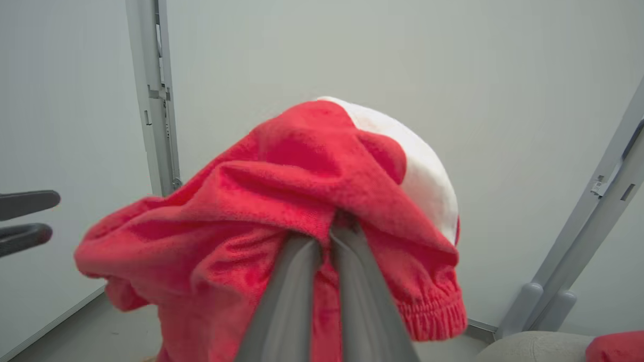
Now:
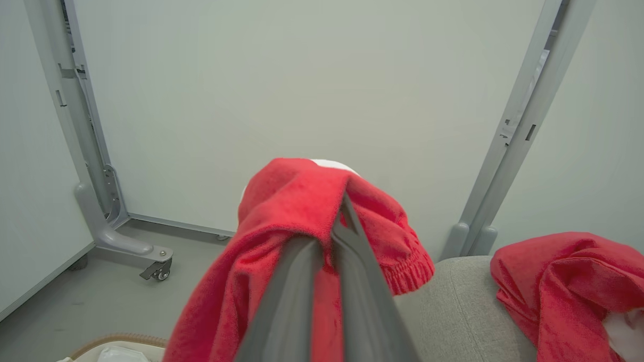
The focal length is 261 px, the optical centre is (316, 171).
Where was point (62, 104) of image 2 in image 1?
[147, 122]
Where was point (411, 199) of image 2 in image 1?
[478, 249]
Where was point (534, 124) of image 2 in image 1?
[633, 183]
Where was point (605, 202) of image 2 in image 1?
out of view
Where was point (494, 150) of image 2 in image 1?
[582, 207]
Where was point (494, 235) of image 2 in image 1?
[571, 301]
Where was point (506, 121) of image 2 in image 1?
[600, 177]
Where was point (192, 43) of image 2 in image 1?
[269, 74]
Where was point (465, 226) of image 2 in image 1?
[538, 287]
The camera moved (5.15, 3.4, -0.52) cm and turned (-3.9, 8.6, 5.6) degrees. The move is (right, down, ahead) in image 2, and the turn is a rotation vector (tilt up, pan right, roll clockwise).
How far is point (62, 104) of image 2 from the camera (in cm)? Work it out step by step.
Same point in image 1: (147, 122)
Lens distortion: too large to triangulate
Depth by eye ≈ 54.6 cm
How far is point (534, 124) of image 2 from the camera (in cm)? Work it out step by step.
Same point in image 1: (633, 183)
Lens distortion: too large to triangulate
Depth by eye ≈ 53.8 cm
